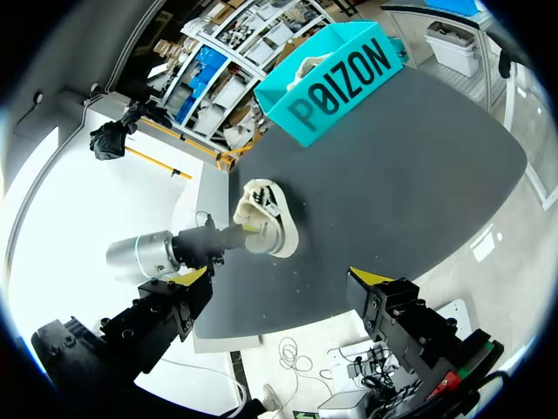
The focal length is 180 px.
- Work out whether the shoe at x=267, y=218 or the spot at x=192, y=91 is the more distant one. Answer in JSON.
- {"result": "spot at x=192, y=91"}
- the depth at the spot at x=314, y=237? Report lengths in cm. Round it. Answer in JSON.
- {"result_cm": 38}
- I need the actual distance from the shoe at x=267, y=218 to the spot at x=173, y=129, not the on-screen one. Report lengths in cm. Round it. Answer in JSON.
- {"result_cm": 244}
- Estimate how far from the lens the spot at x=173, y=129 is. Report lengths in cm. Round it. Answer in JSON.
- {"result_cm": 205}
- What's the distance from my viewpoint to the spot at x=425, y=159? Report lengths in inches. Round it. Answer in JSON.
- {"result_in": 10}
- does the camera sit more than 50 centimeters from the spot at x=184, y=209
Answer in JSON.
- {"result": true}
